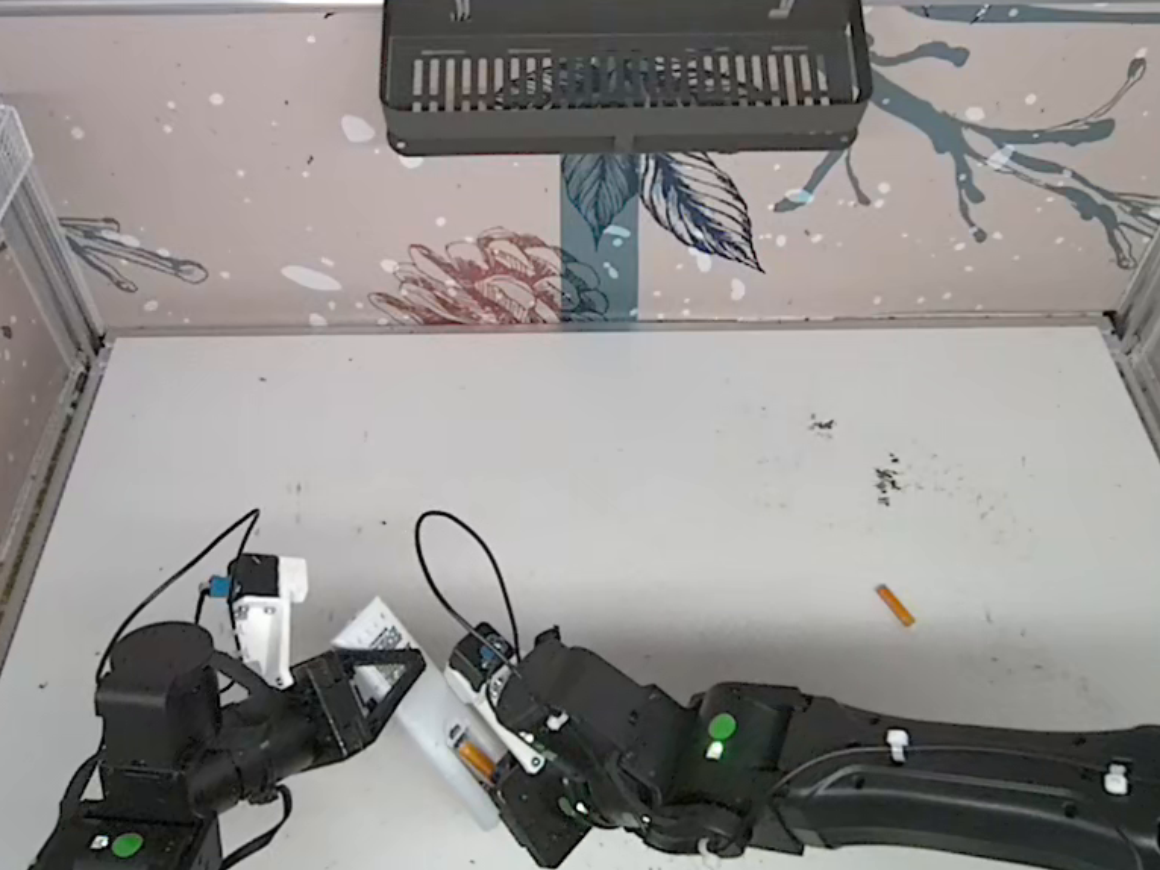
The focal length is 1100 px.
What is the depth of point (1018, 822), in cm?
48.3
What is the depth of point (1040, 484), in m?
1.102
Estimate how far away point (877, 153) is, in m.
1.139
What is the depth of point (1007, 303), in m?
1.273
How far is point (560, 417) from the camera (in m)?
1.184
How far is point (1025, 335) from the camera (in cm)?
124.4
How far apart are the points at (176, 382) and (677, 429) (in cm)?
55.7
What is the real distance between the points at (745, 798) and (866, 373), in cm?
75.8
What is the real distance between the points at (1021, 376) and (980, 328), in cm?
9.2
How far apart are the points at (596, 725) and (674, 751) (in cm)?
5.3
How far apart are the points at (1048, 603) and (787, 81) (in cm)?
53.2
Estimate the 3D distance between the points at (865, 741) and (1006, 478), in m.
0.659
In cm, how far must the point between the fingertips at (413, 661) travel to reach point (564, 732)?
23.0
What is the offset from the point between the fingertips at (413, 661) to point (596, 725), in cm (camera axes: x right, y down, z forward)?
12.4, -0.9, -20.1
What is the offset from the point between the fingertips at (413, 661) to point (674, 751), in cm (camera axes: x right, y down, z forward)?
16.8, 1.1, -17.8
